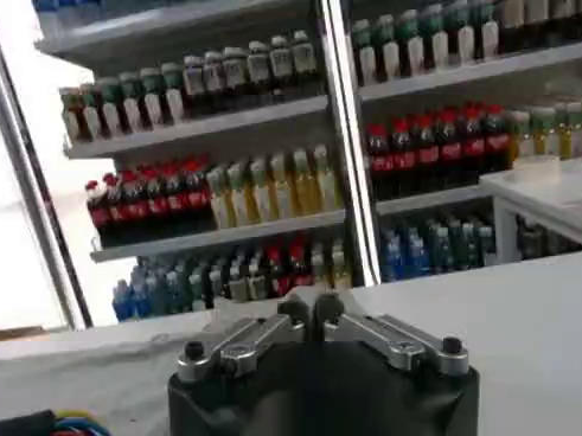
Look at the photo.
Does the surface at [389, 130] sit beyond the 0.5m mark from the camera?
yes

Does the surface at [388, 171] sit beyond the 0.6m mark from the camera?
yes

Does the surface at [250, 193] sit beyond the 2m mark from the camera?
no

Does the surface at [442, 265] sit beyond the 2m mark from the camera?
no

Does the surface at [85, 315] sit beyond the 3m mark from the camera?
no

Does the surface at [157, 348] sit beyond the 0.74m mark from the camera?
no

